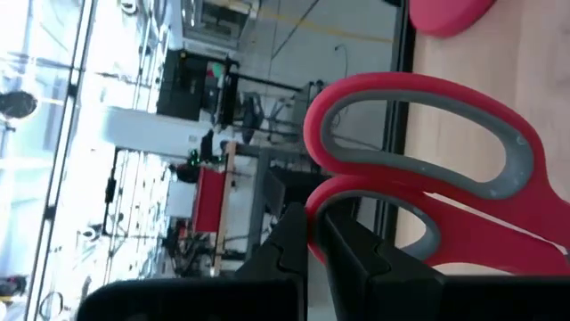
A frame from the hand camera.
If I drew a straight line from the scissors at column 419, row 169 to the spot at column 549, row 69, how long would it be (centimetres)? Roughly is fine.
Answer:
28
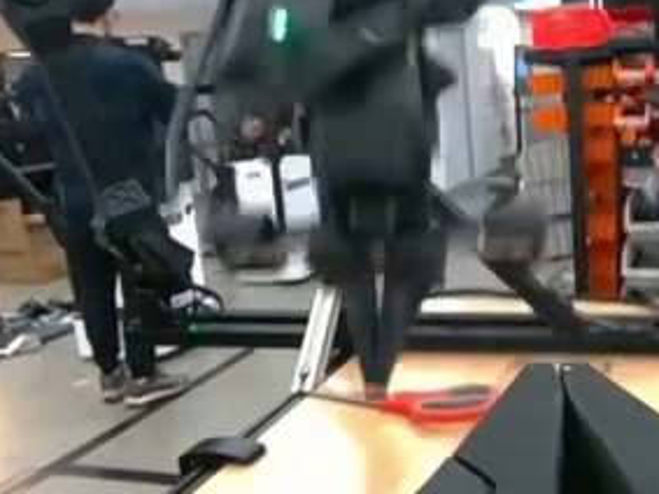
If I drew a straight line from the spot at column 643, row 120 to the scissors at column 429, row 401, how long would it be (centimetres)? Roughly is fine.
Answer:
194
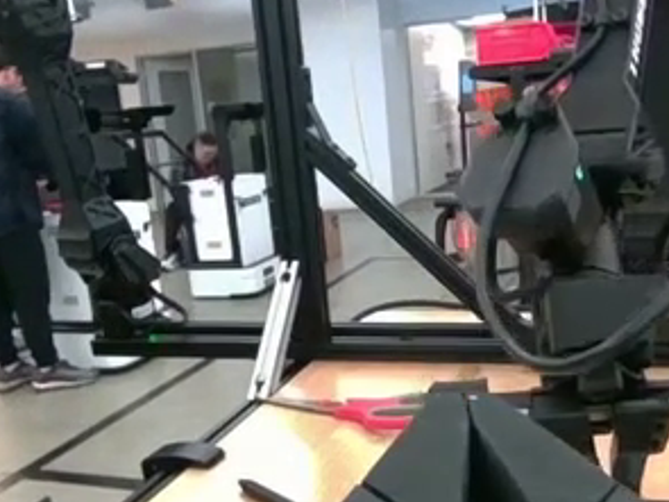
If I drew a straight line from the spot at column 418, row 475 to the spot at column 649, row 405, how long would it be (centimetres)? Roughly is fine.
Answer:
33
